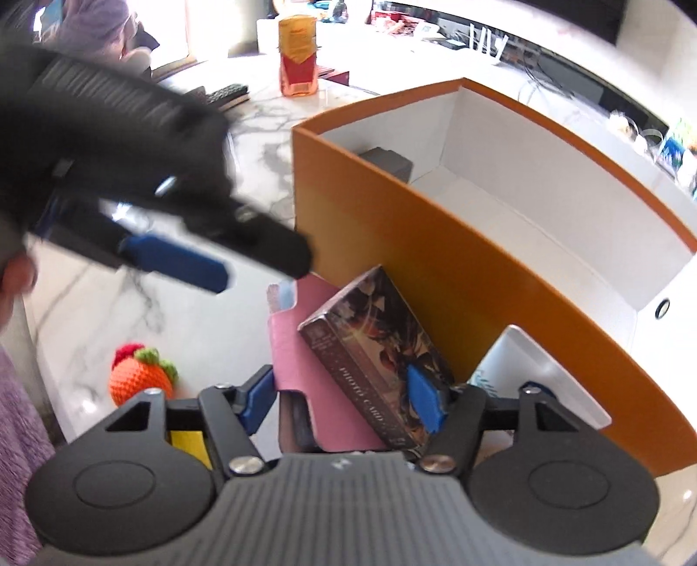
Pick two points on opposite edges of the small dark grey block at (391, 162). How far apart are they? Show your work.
Real size ~ 3.7 cm
Opposite edges: (368, 149), (411, 174)
Size in the image = sqrt((411 - 368)**2 + (174 - 149)**2) = 50 px
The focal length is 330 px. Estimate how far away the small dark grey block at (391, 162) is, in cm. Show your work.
Depth = focal length * real size / size in the image = 330 * 3.7 / 50 = 24.4 cm
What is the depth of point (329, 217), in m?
0.205
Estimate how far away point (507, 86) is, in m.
1.167
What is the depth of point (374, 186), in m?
0.157
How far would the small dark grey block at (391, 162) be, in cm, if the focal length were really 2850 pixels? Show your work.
Depth = focal length * real size / size in the image = 2850 * 3.7 / 50 = 210.9 cm
